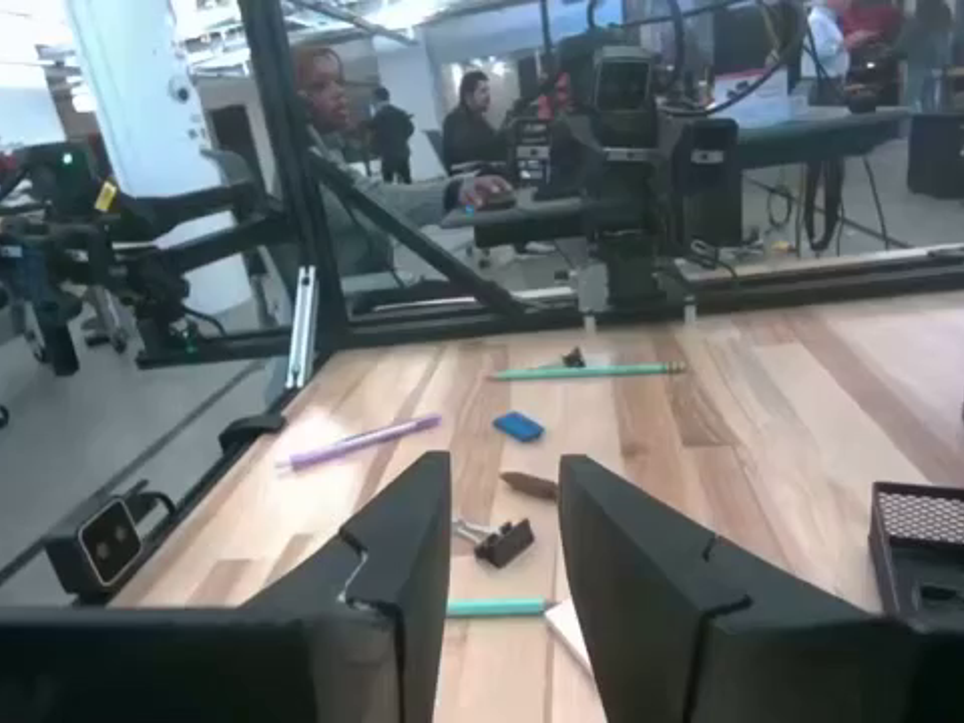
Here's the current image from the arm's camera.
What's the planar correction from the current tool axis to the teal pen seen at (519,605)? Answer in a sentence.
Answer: To line the gripper up with the teal pen seen at (519,605) in its own frame, it should move 1.1 in to the right and 7.1 in down.
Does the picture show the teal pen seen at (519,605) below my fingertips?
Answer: Yes.
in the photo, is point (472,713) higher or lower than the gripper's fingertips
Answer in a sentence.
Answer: Point (472,713) is lower in the photo.
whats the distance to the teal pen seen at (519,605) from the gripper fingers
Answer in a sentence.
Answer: Measured at the fingertips, my distance to the teal pen seen at (519,605) is 10.1 in.
